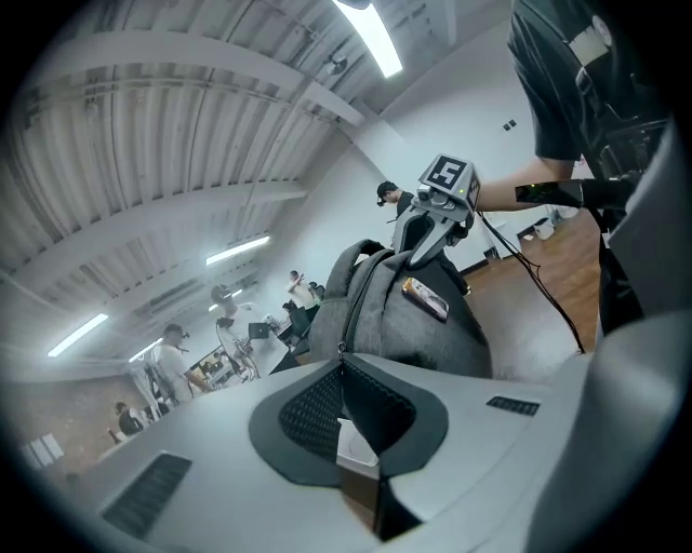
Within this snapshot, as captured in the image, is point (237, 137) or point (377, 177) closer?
point (237, 137)

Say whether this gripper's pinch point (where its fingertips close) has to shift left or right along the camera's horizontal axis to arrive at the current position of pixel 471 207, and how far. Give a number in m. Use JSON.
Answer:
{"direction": "right", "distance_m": 0.197}

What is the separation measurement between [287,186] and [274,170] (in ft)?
1.29

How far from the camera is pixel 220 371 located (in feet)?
11.60

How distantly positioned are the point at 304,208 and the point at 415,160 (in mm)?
2167

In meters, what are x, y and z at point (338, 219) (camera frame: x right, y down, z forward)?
(-0.064, -0.980, 2.917)

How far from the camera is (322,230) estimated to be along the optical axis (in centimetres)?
315.4

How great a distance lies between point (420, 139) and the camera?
1.75 m

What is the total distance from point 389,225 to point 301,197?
1686 millimetres

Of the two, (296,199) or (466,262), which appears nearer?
(466,262)

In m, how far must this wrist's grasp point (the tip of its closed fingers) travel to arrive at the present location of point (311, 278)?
3.79

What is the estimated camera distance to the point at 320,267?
11.722 feet

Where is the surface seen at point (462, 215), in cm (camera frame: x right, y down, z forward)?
(18.4, -8.8, 21.0)

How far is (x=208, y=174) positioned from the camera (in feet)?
4.62

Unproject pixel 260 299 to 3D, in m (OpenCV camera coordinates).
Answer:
(-2.604, 0.852, 4.807)

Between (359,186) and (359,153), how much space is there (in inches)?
20.70

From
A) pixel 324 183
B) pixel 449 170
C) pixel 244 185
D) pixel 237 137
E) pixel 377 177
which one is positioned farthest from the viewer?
pixel 324 183

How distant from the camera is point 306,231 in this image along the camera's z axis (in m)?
3.32

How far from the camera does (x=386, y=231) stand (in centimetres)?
264.7

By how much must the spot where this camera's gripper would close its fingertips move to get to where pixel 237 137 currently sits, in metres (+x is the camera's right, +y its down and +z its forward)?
(-1.143, -1.520, 1.164)

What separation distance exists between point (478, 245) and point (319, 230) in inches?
107.07

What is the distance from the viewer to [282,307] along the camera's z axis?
157.11 inches

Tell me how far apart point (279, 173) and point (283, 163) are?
200mm

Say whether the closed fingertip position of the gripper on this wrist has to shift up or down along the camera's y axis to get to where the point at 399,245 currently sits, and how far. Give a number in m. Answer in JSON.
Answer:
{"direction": "up", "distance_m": 0.100}

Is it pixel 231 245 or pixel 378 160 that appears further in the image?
pixel 231 245

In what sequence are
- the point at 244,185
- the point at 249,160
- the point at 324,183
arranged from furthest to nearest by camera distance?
the point at 324,183, the point at 244,185, the point at 249,160

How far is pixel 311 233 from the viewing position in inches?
129.68
